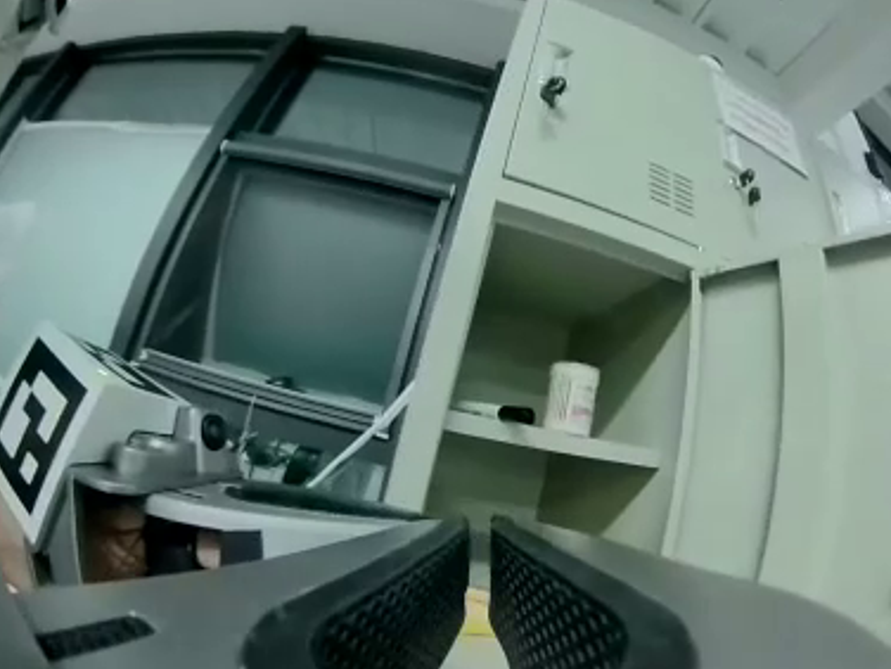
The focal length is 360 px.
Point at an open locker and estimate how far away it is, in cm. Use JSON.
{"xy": [472, 364], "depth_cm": 72.0}
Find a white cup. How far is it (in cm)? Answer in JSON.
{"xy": [572, 397], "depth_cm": 37.2}
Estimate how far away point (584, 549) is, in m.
0.087
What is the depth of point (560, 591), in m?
0.073
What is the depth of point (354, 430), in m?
0.940
